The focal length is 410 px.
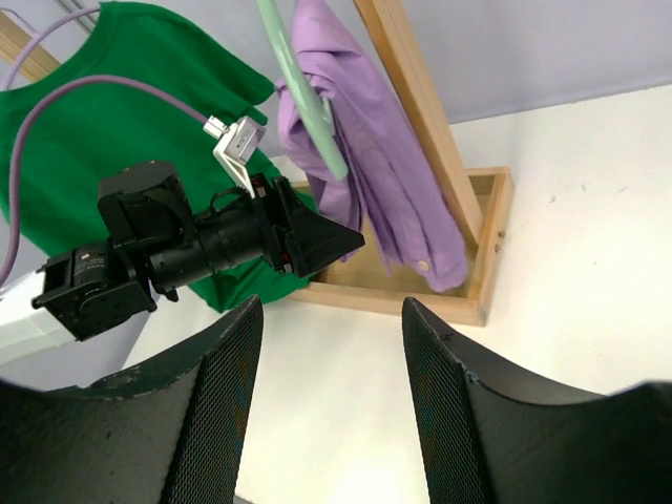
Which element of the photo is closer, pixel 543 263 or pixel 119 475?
pixel 119 475

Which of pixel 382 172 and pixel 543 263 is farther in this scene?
pixel 543 263

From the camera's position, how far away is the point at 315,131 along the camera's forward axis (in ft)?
0.751

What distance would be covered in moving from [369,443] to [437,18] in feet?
2.094

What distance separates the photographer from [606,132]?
61.1 cm

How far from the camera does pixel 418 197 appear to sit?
0.397 meters

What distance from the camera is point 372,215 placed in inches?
16.68

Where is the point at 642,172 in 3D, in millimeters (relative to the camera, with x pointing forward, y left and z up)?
(552, -413, 107)

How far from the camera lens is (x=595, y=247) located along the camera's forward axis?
52.7 cm

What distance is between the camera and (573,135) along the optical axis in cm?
63.6

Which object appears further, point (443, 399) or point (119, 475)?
point (443, 399)

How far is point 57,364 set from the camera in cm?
80.6

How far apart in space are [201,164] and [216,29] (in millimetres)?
298

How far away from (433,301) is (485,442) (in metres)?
0.491

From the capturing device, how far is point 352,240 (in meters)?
0.427

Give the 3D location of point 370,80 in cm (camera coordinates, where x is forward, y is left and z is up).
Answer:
(33.6, -2.7, 14.0)

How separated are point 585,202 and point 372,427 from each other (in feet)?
1.395
